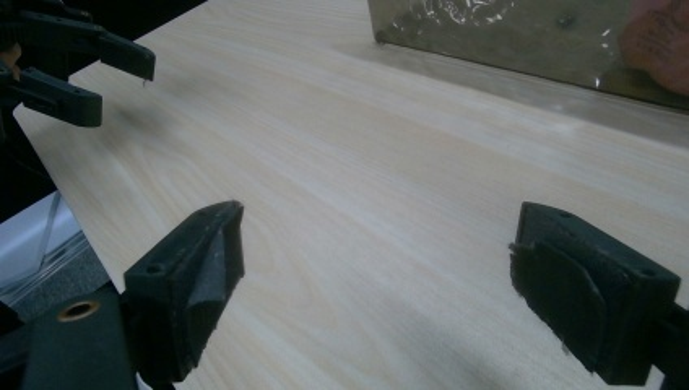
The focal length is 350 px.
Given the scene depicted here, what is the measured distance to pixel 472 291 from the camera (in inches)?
5.87

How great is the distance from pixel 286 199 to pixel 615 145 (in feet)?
0.59

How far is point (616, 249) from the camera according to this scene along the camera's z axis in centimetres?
7.0

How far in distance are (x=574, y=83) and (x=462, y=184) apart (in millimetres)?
99

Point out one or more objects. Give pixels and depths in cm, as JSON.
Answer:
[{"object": "bottle", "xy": [662, 41], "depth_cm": 16.8}]

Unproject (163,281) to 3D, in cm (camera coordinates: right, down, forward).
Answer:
(-3.2, 1.5, 6.2)

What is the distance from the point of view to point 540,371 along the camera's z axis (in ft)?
0.41

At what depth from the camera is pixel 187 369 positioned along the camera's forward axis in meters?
0.07

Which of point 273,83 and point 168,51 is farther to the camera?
point 168,51

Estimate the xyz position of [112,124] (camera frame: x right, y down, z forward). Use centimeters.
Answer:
(-20.6, -6.4, 31.3)

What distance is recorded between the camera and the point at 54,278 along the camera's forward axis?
3.510 ft

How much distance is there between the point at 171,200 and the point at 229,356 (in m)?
0.12

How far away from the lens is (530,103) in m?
0.21

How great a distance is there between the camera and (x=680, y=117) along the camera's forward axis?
0.18 metres

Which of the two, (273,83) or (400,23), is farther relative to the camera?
(273,83)

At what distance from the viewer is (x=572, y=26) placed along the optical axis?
189 mm

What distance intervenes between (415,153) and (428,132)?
20 mm

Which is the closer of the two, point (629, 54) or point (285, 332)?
point (285, 332)
